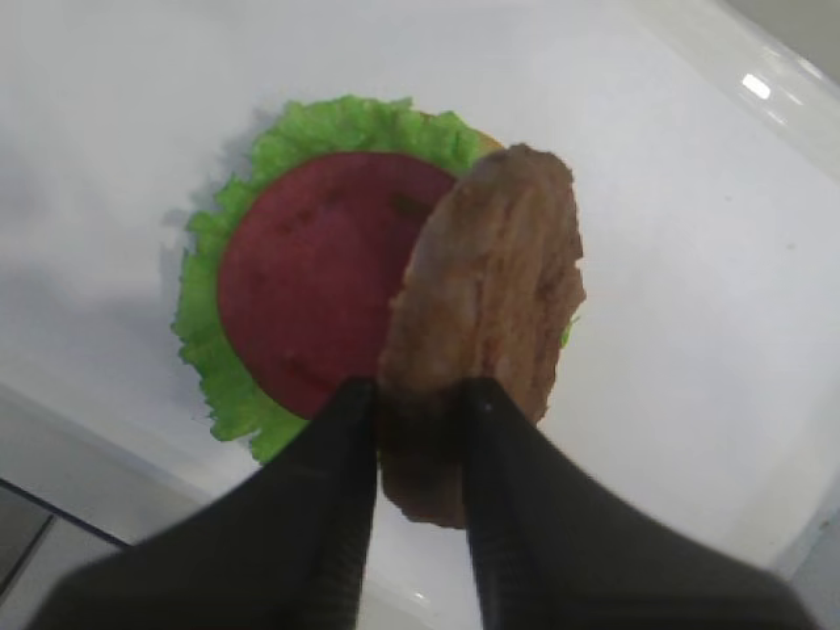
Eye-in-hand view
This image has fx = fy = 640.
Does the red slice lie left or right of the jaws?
left
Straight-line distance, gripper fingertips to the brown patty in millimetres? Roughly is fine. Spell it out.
twenty-seven millimetres
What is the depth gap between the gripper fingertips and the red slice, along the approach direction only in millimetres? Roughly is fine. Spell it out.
seventy-five millimetres
